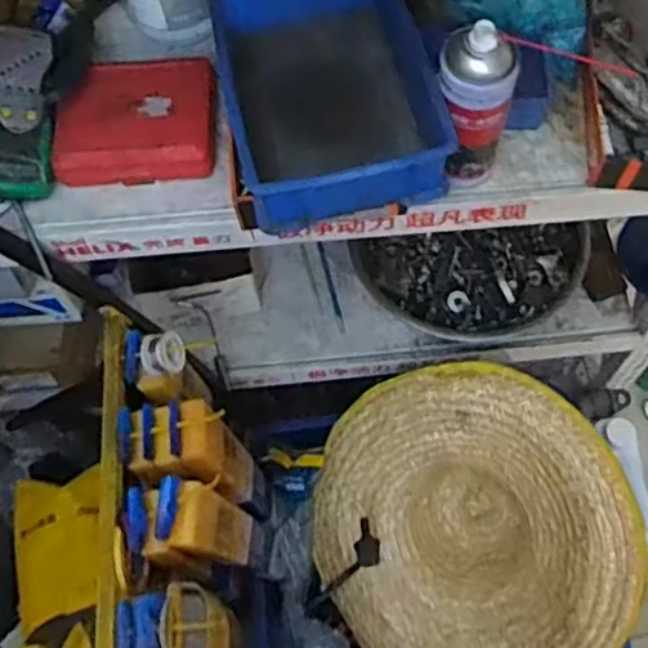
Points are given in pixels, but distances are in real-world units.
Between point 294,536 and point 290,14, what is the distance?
29.46 inches

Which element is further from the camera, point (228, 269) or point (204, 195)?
point (228, 269)

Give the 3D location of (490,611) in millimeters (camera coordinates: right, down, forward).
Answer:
(229, 383, 1099)

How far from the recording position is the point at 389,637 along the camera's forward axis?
1.14 metres

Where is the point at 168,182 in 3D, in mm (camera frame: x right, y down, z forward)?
(-150, -139, 754)

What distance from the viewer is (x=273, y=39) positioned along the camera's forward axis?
2.410 feet

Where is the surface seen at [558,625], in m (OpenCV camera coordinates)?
(0.304, 0.381, 1.035)

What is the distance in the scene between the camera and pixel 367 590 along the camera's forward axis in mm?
1144

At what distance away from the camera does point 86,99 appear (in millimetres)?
721

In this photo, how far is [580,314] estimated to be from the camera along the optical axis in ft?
3.68

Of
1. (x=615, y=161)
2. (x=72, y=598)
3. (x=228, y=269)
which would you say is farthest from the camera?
(x=228, y=269)

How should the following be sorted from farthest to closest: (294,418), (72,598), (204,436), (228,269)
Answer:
1. (294,418)
2. (228,269)
3. (72,598)
4. (204,436)

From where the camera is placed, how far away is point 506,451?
3.442ft

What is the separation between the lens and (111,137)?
0.70 m

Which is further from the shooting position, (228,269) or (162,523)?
(228,269)

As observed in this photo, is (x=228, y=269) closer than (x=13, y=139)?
No

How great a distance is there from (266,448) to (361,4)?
2.402 ft

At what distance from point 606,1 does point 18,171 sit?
1.960ft

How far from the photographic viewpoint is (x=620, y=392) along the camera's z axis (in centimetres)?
128.6

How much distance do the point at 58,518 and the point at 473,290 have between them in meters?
0.60

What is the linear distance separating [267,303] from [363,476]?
0.28 meters

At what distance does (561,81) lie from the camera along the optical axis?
2.528 ft
